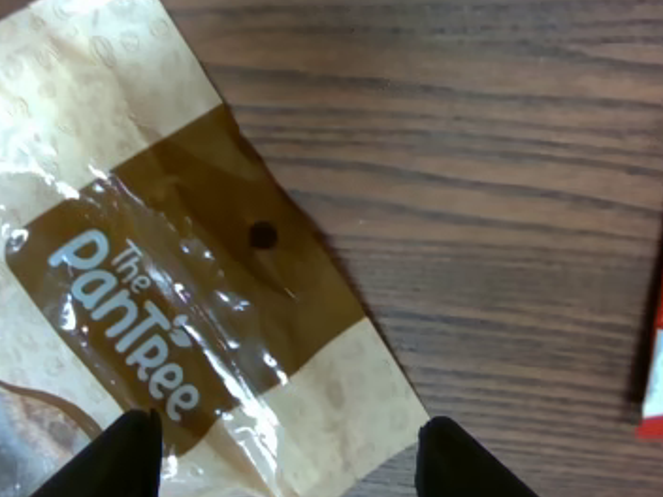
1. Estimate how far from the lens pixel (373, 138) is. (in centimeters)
The depth is 15.6 cm.
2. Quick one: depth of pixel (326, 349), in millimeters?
It's roughly 169 mm from the lens.
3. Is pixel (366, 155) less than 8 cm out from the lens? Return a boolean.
false
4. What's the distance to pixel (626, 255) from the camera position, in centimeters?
Roughly 16.6 cm from the viewpoint.
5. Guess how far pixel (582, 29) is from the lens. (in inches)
Roughly 5.8 in.
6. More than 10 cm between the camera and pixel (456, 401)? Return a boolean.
true
